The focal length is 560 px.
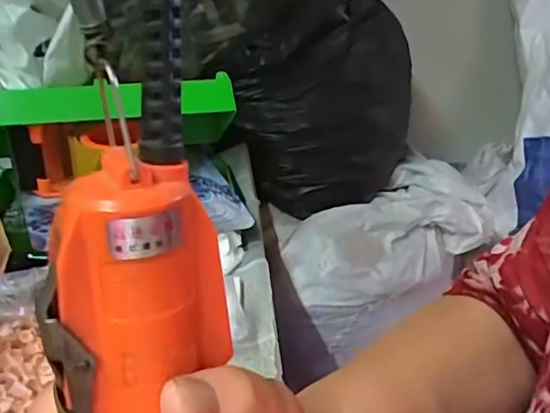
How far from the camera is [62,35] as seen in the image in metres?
0.56

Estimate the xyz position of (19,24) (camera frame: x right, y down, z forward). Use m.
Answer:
(-0.253, -0.181, 0.562)

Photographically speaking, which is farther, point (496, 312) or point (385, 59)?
point (385, 59)

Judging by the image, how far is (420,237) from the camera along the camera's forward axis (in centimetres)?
68.9

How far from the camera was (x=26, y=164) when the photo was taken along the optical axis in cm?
51.8

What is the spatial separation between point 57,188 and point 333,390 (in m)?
0.36

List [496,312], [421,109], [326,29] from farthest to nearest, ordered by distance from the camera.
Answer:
[421,109], [326,29], [496,312]

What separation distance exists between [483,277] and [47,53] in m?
0.49

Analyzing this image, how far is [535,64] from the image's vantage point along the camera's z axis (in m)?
0.81

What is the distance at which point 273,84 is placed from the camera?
605 millimetres

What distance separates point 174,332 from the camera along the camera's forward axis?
157 mm

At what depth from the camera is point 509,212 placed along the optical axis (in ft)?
2.76

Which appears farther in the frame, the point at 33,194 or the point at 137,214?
the point at 33,194

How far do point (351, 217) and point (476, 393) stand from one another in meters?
0.37

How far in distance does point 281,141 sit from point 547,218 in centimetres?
36.8

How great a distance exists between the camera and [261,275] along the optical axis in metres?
0.50

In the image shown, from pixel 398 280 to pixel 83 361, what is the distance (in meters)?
0.54

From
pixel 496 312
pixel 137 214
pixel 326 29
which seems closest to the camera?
pixel 137 214

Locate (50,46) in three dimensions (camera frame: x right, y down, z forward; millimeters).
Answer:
(-234, -167, 591)

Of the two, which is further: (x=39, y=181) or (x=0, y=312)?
(x=39, y=181)

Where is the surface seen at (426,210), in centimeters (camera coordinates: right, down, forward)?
(18.3, 0.5, 68.1)

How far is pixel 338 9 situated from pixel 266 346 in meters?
0.40

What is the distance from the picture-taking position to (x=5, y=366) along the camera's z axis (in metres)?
0.35
